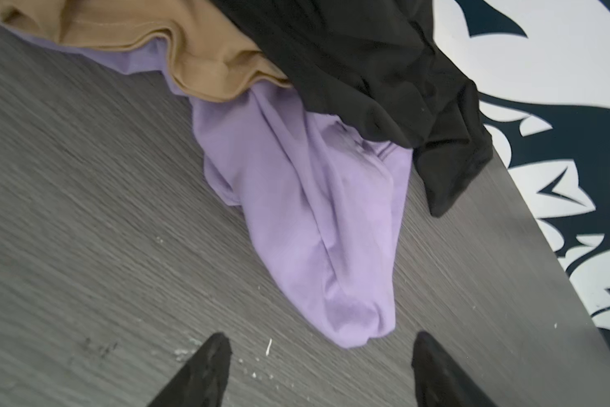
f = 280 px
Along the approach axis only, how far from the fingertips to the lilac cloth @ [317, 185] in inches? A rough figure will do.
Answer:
4
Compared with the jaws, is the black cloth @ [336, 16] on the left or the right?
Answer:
right
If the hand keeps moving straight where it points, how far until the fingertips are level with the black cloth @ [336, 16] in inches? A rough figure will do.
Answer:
5
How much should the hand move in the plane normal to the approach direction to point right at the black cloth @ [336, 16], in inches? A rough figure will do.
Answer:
right: 1, up: 4
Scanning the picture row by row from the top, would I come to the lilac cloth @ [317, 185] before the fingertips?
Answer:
yes
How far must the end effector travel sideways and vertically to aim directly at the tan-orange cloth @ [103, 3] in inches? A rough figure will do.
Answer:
left: 4, up: 4
